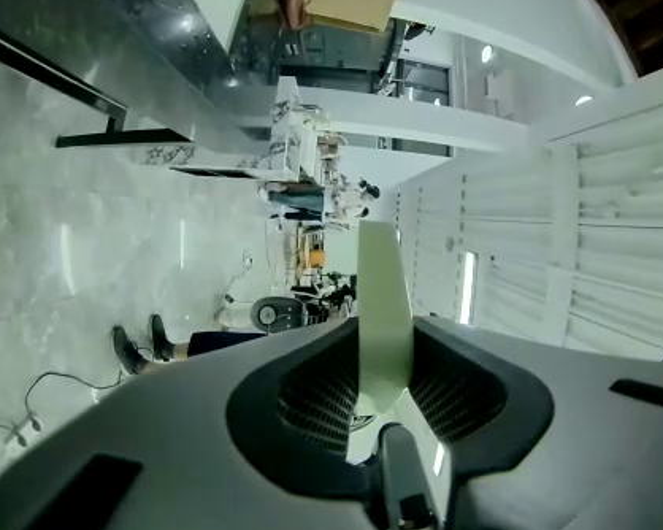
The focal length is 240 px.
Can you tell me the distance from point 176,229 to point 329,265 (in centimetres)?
504.7

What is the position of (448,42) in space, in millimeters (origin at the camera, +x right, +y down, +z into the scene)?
(2811, -5630, 3914)

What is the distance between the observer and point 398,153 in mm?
5015

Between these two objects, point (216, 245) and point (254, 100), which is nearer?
point (254, 100)

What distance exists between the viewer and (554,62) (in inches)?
24.10

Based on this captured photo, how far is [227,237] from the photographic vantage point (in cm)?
253.1

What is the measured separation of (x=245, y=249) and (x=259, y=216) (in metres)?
0.655

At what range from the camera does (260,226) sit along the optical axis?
362.4cm

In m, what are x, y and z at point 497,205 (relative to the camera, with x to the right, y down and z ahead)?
(2.001, -0.650, 2.401)

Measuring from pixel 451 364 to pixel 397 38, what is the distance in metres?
1.490

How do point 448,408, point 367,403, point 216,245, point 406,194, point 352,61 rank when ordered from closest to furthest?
point 448,408 → point 367,403 → point 352,61 → point 216,245 → point 406,194

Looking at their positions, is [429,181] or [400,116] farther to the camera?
[429,181]

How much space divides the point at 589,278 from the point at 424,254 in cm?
343.2

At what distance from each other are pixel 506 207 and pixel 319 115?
7.635 ft

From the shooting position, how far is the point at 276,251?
4.520 m

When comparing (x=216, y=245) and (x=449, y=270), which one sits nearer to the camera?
(x=216, y=245)

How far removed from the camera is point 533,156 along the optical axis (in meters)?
1.586

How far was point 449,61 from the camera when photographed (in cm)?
414.3

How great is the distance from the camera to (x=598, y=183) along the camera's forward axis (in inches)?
42.01

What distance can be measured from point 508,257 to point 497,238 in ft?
0.984

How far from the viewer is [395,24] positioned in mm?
789

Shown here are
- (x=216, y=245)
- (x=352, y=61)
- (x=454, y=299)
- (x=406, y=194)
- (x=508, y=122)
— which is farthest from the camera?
(x=406, y=194)

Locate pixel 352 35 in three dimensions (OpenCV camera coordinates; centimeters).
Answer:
(6.0, -121.7, 91.8)
